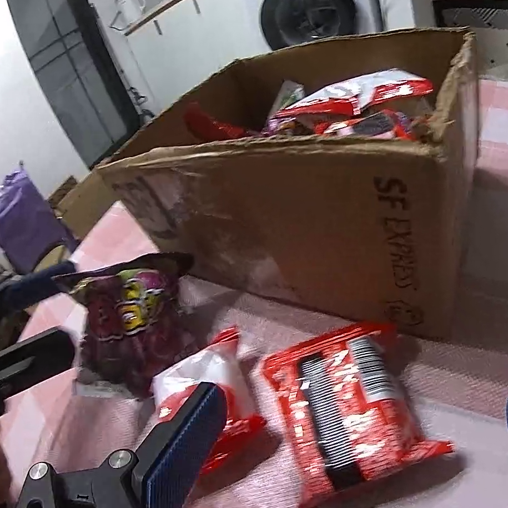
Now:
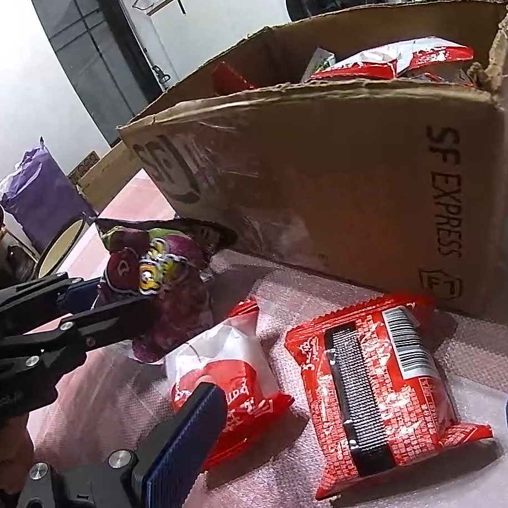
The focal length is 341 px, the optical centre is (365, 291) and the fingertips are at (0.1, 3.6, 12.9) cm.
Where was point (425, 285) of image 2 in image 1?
[388, 314]
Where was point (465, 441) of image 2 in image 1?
[427, 457]
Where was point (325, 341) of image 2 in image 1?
[296, 369]
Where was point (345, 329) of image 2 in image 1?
[314, 358]
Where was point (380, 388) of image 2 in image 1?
[348, 411]
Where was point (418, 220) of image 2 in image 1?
[375, 258]
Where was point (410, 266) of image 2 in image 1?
[373, 297]
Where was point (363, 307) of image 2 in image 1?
[331, 336]
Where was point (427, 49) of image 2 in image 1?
[388, 83]
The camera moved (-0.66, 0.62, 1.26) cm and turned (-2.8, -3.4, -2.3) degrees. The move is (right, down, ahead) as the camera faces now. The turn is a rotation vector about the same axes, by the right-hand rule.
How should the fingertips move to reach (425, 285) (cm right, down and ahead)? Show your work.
Match in image 1: (388, 314)
Lens distortion: small
Without the rotation = (388, 314) rotated by (2.8, 3.4, 2.3) degrees = (408, 299)
Parallax in x = 408 - 425 = -17 px
Pixels from centre = 408 - 365 = 43 px
Depth = (focal length * move right - pixels from centre * move ahead) / parallax = (341 * (-0.66) - 43 * 1.26) / (-17) = (-225.06 - 54.18) / (-17) = -279.24 / (-17) = 16.4 cm
Right of the camera = (x - centre x) * depth / focal length = (425 - 365) * 16.4 / 341 = 2.9 cm
Down from the camera = (y - centre y) * depth / focal length = (285 - 291) * 16.4 / 341 = -0.3 cm
Offset = (right, down, depth) - fingertips = (2.9, -0.3, 16.4) - (0.1, 3.6, 12.9) = (2.8, -3.9, 3.5) cm
Is that point where the fingertips would close? no
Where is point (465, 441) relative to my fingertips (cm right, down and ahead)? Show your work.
Match in image 1: (427, 457)
Lens distortion: too large to triangulate
Depth ≈ 11.0 cm
Right of the camera ≈ 3.6 cm
Down from the camera ≈ 5.4 cm
Offset = (right, down, depth) - fingertips = (3.6, 5.4, 11.0) - (0.1, 3.6, 12.9) = (3.5, 1.8, -1.9) cm
Is that point where the fingertips would close? maybe
